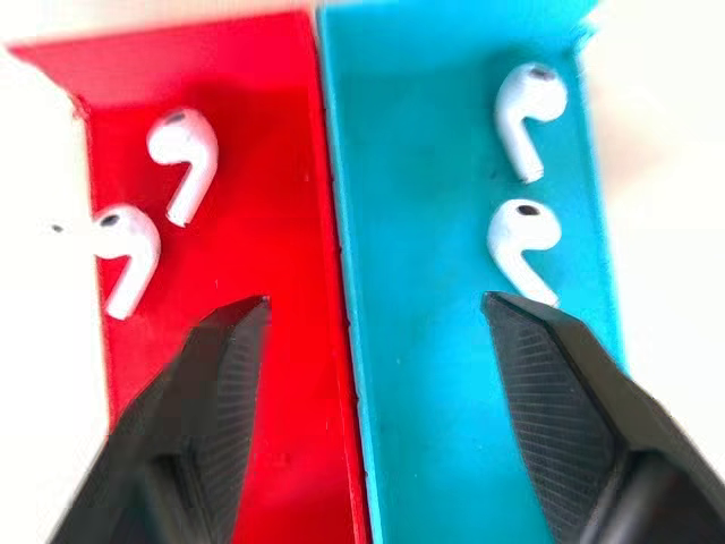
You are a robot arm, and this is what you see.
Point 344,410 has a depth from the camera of 16 cm.
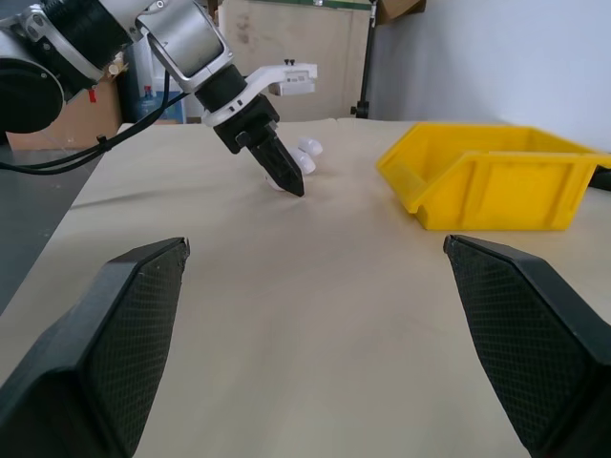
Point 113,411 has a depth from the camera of 6 cm.
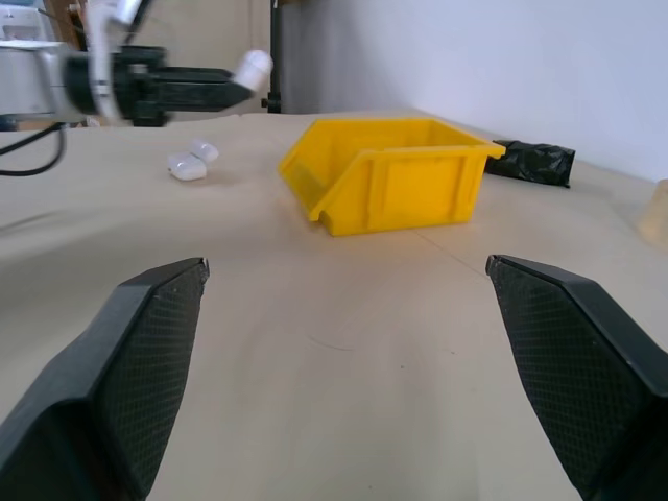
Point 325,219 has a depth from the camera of 36 cm.
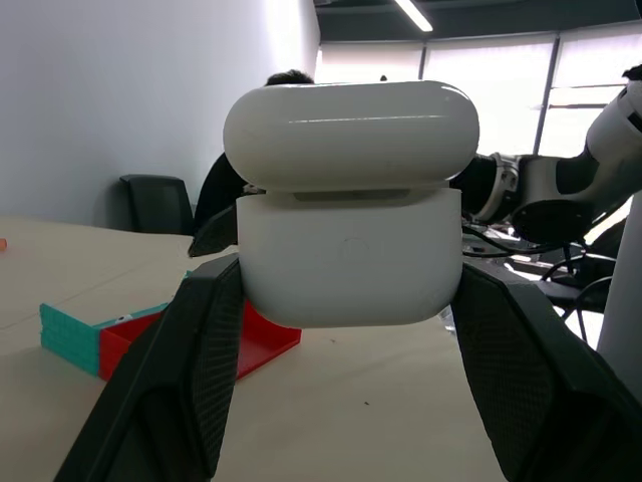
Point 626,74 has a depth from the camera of 30 cm.
